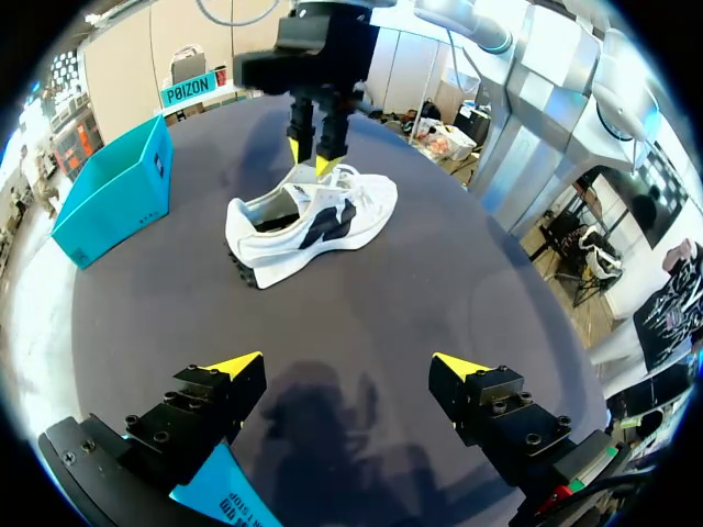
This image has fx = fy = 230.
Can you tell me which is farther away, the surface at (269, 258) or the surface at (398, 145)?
the surface at (398, 145)
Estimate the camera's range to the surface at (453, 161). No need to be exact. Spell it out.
eighty-three inches
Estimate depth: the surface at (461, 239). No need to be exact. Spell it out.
sixteen inches
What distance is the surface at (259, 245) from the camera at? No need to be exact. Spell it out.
ten inches
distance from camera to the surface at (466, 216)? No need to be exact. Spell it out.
eighteen inches
